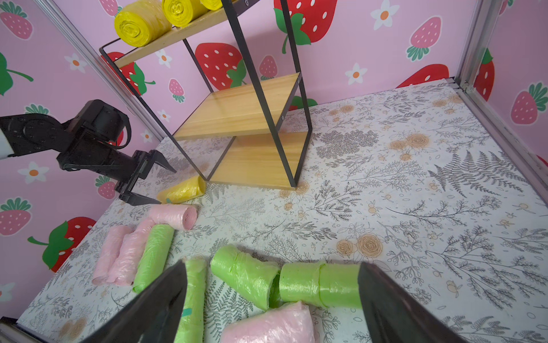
Prompt: If I want to set a napkin beside the yellow roll seen at (141, 23) on the side facing the pink roll seen at (284, 324), which side of the yellow roll seen at (141, 23) is that in the image, right or left?
1) right
2) left
Response: 1

Prompt: Which direction would be a mistaken instruction for sliding from the yellow roll seen at (141, 23) over to the pink roll seen at (284, 324) in this image, left or right?
1) left
2) right
Response: 1

